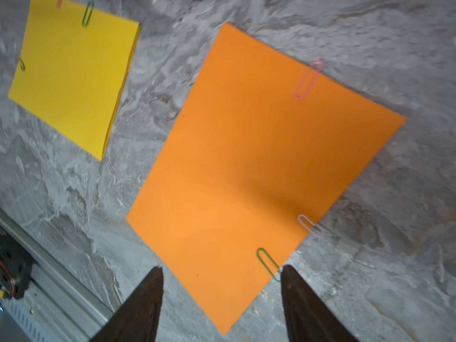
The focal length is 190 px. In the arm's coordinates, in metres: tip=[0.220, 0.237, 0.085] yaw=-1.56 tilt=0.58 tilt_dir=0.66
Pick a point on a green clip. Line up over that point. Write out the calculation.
Green clip: at (260, 250)
Where the gripper would land: (256, 230)
Gap right in the image ≈ 0.003 m
Gap up in the image ≈ -0.015 m
Image right, in the arm's axes = (cos(yaw), sin(yaw)) = (cos(-1.56), sin(-1.56)) = (0.011, -1.000)
Image up, in the arm's axes = (-sin(yaw), cos(yaw)) = (1.000, 0.011)
Move = gap right * image right + gap up * image up = 0.003 * (0.011, -1.000) + (-0.015) * (1.000, 0.011) = (-0.015, -0.003) m
New position = tip + move = (0.220, 0.237) + (-0.015, -0.003) = (0.205, 0.234) m
Distance to move = sqrt((-0.015)^2 + (-0.003)^2) = 0.015 m
Lined up to begin with (within 0.02 m)? 0.015 < 0.02, so yes
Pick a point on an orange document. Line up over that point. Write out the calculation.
Orange document: at (261, 157)
Where the gripper would land: (256, 230)
Gap right in the image ≈ 0.005 m
Gap up in the image ≈ 0.058 m
Image right, in the arm's axes = (cos(yaw), sin(yaw)) = (cos(-1.56), sin(-1.56)) = (0.011, -1.000)
Image up, in the arm's axes = (-sin(yaw), cos(yaw)) = (1.000, 0.011)
Move = gap right * image right + gap up * image up = 0.005 * (0.011, -1.000) + 0.058 * (1.000, 0.011) = (0.058, -0.004) m
New position = tip + move = (0.220, 0.237) + (0.058, -0.004) = (0.278, 0.233) m
Distance to move = sqrt(0.058^2 + (-0.004)^2) = 0.058 m
Lined up to begin with (within 0.02 m)? 0.058 >= 0.02, so no
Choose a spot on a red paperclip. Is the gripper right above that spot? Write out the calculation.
Red paperclip: at (318, 63)
Where the gripper would land: (256, 230)
Gap right in the image ≈ 0.047 m
Gap up in the image ≈ 0.123 m
Image right, in the arm's axes = (cos(yaw), sin(yaw)) = (cos(-1.56), sin(-1.56)) = (0.011, -1.000)
Image up, in the arm's axes = (-sin(yaw), cos(yaw)) = (1.000, 0.011)
Move = gap right * image right + gap up * image up = 0.047 * (0.011, -1.000) + 0.123 * (1.000, 0.011) = (0.124, -0.046) m
New position = tip + move = (0.220, 0.237) + (0.124, -0.046) = (0.344, 0.191) m
Distance to move = sqrt(0.124^2 + (-0.046)^2) = 0.132 m
Lined up (within 0.02 m)? 0.132 >= 0.02, so no
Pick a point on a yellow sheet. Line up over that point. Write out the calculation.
Yellow sheet: at (75, 58)
Where the gripper would land: (256, 230)
Gap right in the image ≈ -0.226 m
Gap up in the image ≈ 0.175 m
Image right, in the arm's axes = (cos(yaw), sin(yaw)) = (cos(-1.56), sin(-1.56)) = (0.011, -1.000)
Image up, in the arm's axes = (-sin(yaw), cos(yaw)) = (1.000, 0.011)
Move = gap right * image right + gap up * image up = -0.226 * (0.011, -1.000) + 0.175 * (1.000, 0.011) = (0.173, 0.228) m
New position = tip + move = (0.220, 0.237) + (0.173, 0.228) = (0.393, 0.465) m
Distance to move = sqrt(0.173^2 + 0.228^2) = 0.286 m
Lined up to begin with (within 0.02 m)? 0.286 >= 0.02, so no
